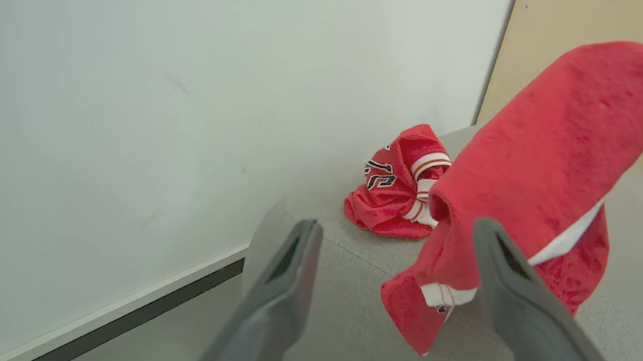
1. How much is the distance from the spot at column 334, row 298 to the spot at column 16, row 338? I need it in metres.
0.477
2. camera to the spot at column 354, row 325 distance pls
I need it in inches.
17.8
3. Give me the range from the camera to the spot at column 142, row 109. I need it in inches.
23.7
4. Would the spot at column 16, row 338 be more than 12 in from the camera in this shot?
Yes
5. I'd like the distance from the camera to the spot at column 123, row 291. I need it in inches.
27.3
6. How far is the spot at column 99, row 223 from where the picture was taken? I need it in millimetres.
619
